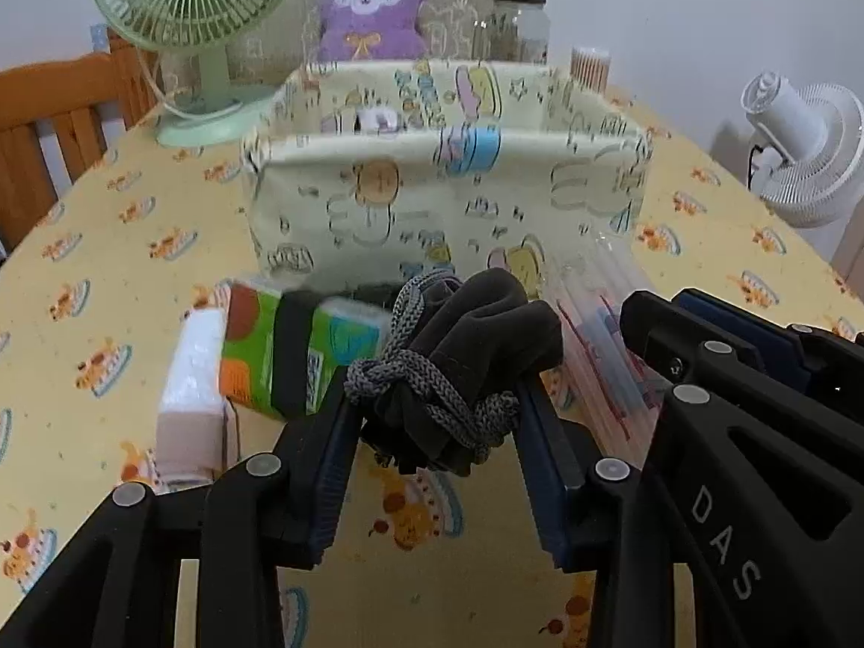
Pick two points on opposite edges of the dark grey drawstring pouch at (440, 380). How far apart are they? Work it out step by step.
Real size: about 6.3 cm
Opposite edges: (382, 464), (514, 276)
Size in pixels = sqrt((514 - 382)^2 + (464 - 276)^2) = 230 px
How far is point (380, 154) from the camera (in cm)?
18.9
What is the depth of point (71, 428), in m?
0.167
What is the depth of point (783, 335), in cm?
9.5
